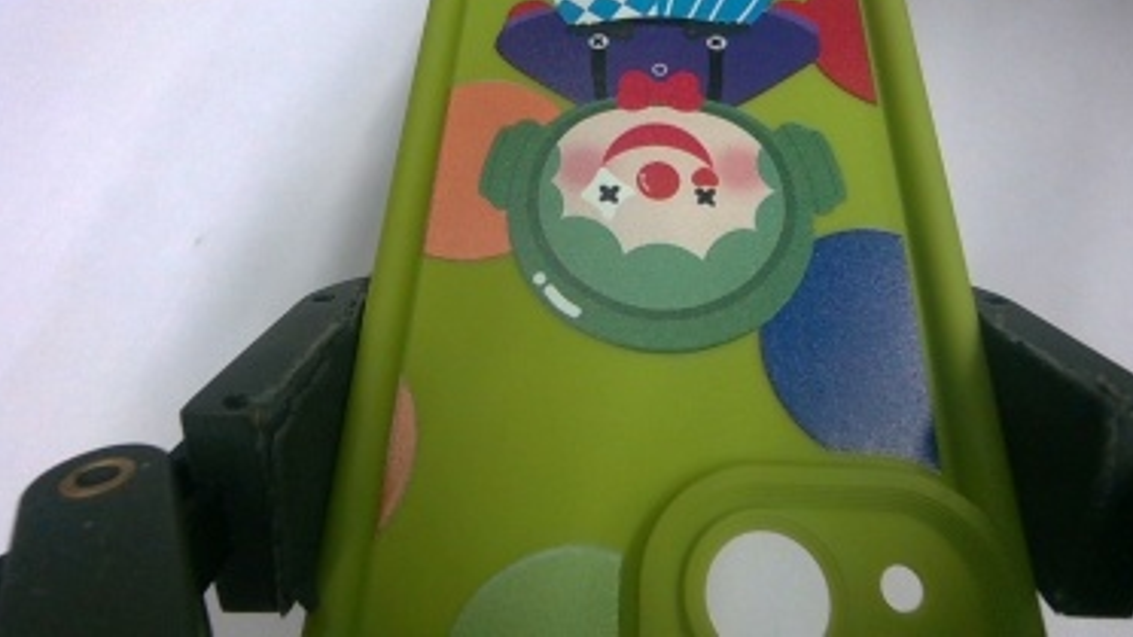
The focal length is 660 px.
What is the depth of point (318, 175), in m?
0.174
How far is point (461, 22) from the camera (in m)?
0.095
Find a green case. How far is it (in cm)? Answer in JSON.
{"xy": [671, 446], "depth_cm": 6.8}
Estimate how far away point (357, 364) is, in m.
0.074
